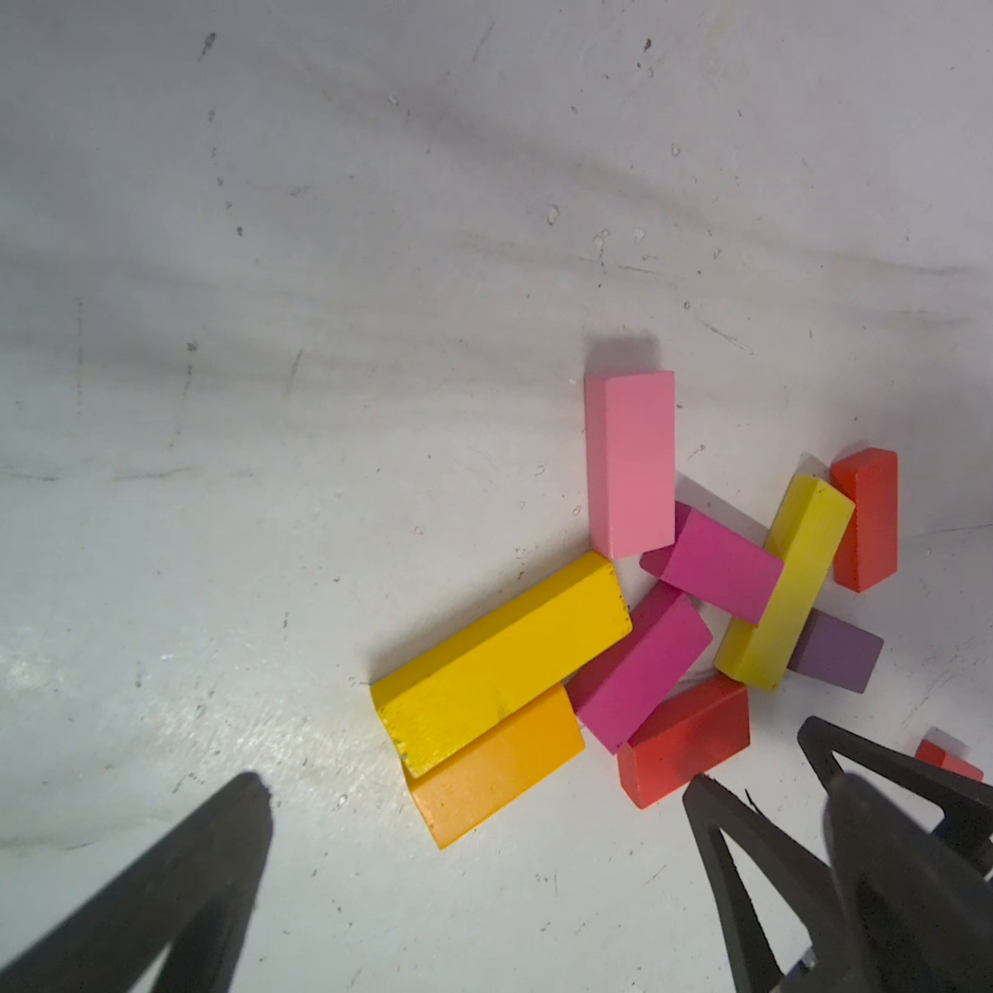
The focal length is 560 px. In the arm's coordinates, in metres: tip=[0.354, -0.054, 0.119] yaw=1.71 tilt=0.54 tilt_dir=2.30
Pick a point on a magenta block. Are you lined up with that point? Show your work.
Magenta block: pixel (619, 688)
Where the gripper would land: (419, 602)
Gap right in the picture ~ 0.070 m
Gap up in the picture ~ -0.039 m
Picture right, in the arm's axes = (cos(yaw), sin(yaw)) = (cos(1.71), sin(1.71)) = (-0.139, 0.990)
Picture up, in the arm's axes = (-sin(yaw), cos(yaw)) = (-0.990, -0.139)
Move = gap right * picture right + gap up * picture up = 0.070 * (-0.139, 0.990) + (-0.039) * (-0.990, -0.139) = (0.029, 0.075) m
New position = tip + move = (0.354, -0.054) + (0.029, 0.075) = (0.383, 0.021) m
Length of the move = sqrt(0.029**2 + 0.075**2) = 0.080 m
Lined up (within 0.02 m)? 0.080 >= 0.02, so no
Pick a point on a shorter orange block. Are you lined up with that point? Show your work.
Shorter orange block: pixel (536, 739)
Where the gripper would land: (419, 602)
Gap right in the picture ~ 0.036 m
Gap up in the picture ~ -0.050 m
Picture right, in the arm's axes = (cos(yaw), sin(yaw)) = (cos(1.71), sin(1.71)) = (-0.139, 0.990)
Picture up, in the arm's axes = (-sin(yaw), cos(yaw)) = (-0.990, -0.139)
Move = gap right * picture right + gap up * picture up = 0.036 * (-0.139, 0.990) + (-0.050) * (-0.990, -0.139) = (0.044, 0.043) m
New position = tip + move = (0.354, -0.054) + (0.044, 0.043) = (0.398, -0.011) m
Length of the move = sqrt(0.044**2 + 0.043**2) = 0.062 m
Lined up (within 0.02 m)? 0.062 >= 0.02, so no
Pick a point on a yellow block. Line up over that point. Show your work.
Yellow block: pixel (514, 653)
Where the gripper would land: (419, 602)
Gap right in the picture ~ 0.028 m
Gap up in the picture ~ -0.017 m
Picture right, in the arm's axes = (cos(yaw), sin(yaw)) = (cos(1.71), sin(1.71)) = (-0.139, 0.990)
Picture up, in the arm's axes = (-sin(yaw), cos(yaw)) = (-0.990, -0.139)
Move = gap right * picture right + gap up * picture up = 0.028 * (-0.139, 0.990) + (-0.017) * (-0.990, -0.139) = (0.013, 0.030) m
New position = tip + move = (0.354, -0.054) + (0.013, 0.030) = (0.367, -0.024) m
Length of the move = sqrt(0.013**2 + 0.030**2) = 0.033 m
Already lined up (within 0.02 m)? 0.033 >= 0.02, so no
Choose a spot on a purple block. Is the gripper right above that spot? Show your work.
Purple block: pixel (834, 656)
Where the gripper would land: (419, 602)
Gap right in the picture ~ 0.191 m
Gap up in the picture ~ -0.054 m
Picture right, in the arm's axes = (cos(yaw), sin(yaw)) = (cos(1.71), sin(1.71)) = (-0.139, 0.990)
Picture up, in the arm's axes = (-sin(yaw), cos(yaw)) = (-0.990, -0.139)
Move = gap right * picture right + gap up * picture up = 0.191 * (-0.139, 0.990) + (-0.054) * (-0.990, -0.139) = (0.027, 0.197) m
New position = tip + move = (0.354, -0.054) + (0.027, 0.197) = (0.381, 0.143) m
Length of the move = sqrt(0.027**2 + 0.197**2) = 0.199 m
Lined up (within 0.02 m)? 0.199 >= 0.02, so no
